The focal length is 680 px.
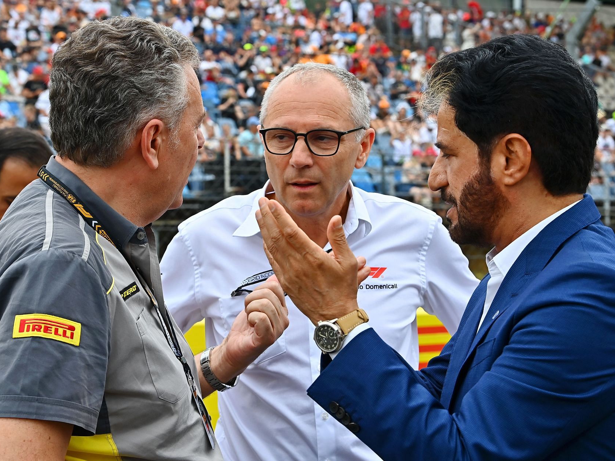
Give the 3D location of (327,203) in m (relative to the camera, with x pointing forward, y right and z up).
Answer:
(2.87, 0.09, 0.11)

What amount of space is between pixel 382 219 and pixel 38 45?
12898 millimetres

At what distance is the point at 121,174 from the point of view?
1.84 metres

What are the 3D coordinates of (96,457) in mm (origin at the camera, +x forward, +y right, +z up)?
(1593, -496, -534)

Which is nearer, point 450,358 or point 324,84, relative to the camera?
point 450,358

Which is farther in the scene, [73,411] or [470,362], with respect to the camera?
[470,362]

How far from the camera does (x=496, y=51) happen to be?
1830 millimetres

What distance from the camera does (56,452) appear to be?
1.43 m

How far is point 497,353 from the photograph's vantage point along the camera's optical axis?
1.70 metres

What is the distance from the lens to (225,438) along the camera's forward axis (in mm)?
2783

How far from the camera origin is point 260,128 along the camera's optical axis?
2869 millimetres

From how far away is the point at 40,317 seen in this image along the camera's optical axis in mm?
1422

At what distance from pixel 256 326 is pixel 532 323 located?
37.3 inches

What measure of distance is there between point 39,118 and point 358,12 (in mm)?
13016

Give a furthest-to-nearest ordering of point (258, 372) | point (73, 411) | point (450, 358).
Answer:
point (258, 372) > point (450, 358) > point (73, 411)

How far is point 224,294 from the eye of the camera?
280 cm

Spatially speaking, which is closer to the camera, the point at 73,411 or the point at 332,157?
the point at 73,411

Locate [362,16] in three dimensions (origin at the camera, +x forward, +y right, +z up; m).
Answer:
(21.35, 1.72, 6.73)

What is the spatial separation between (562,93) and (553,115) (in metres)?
0.06

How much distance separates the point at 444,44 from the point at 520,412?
2154 cm

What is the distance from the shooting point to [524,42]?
5.95 feet

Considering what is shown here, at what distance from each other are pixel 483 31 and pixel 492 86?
71.8ft

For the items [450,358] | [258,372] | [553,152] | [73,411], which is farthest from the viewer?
[258,372]
